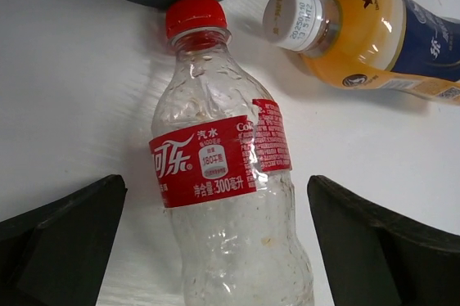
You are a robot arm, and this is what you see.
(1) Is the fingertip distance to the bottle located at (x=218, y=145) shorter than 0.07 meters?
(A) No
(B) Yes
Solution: (B) Yes
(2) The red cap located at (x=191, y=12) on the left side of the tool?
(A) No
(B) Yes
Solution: (B) Yes
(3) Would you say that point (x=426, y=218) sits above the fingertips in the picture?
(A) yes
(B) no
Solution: (B) no
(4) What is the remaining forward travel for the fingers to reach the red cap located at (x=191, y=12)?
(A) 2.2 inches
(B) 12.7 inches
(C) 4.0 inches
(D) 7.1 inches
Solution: (A) 2.2 inches
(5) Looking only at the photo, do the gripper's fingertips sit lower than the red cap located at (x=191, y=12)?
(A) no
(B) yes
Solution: (B) yes
